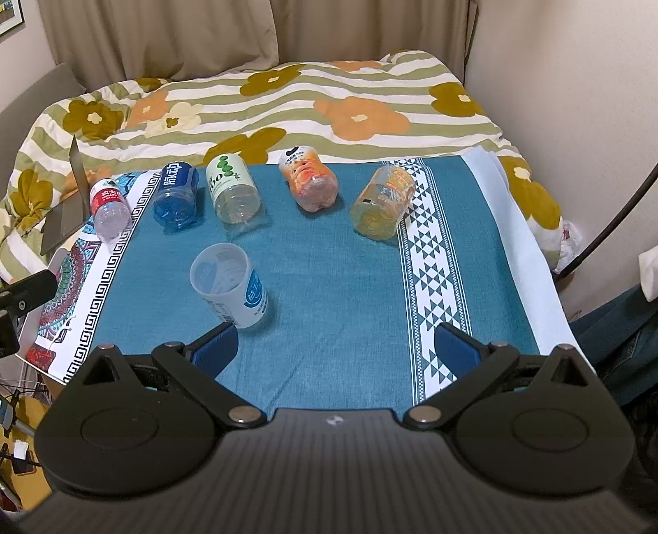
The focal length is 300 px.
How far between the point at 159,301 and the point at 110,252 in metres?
0.147

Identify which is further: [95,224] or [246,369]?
[95,224]

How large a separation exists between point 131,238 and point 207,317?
202 millimetres

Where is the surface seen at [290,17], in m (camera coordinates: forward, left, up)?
(1.108, 0.201, 1.098)

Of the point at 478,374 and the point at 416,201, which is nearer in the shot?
the point at 478,374

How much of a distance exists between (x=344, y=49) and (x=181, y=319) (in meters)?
1.438

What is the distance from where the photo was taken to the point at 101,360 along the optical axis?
2.71 inches

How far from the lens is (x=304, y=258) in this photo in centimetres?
35.9

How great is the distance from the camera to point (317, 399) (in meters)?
0.261

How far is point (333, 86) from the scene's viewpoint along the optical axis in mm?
960

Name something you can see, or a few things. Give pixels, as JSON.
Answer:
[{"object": "cup", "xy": [228, 284]}]

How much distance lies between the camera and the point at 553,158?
0.732 meters

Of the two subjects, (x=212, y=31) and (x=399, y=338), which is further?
(x=212, y=31)

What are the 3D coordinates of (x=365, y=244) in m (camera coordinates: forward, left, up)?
(0.367, -0.038, 0.010)

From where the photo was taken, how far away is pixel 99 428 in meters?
0.041

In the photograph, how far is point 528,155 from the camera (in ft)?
2.825

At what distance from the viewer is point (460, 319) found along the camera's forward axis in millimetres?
302

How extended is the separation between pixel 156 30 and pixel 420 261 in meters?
1.658
